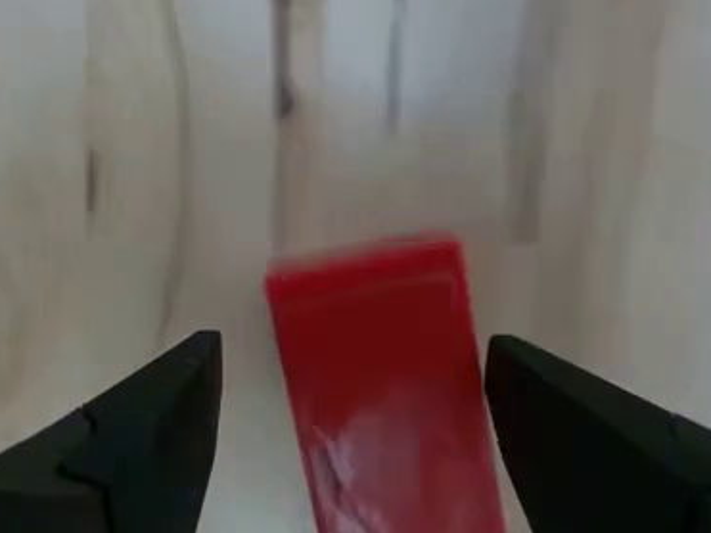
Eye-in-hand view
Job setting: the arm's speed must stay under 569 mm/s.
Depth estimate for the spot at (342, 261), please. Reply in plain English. About 4.7 inches.
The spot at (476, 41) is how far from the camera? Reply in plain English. Roughly 4.7 inches from the viewpoint.
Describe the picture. A glossy red rectangular block lies on a pale wood-grain surface between two black gripper fingers.
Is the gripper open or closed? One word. Open
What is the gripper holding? It does not appear to be holding anything, though a red block lies between its fingers.
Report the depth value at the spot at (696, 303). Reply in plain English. The depth is 5.3 inches.
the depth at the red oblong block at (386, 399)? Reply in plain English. That's 4.3 inches.
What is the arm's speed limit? 569 mm/s
